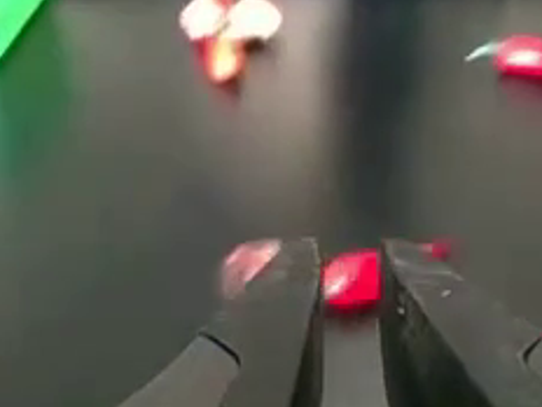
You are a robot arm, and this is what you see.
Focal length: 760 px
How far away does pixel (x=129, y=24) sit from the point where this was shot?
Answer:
About 48.6 cm
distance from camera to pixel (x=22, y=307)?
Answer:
About 28.3 cm
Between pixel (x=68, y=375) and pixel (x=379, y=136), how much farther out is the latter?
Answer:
About 11.3 cm
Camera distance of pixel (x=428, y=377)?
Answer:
About 8.2 cm
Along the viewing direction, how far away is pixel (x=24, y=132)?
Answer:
About 38.4 cm
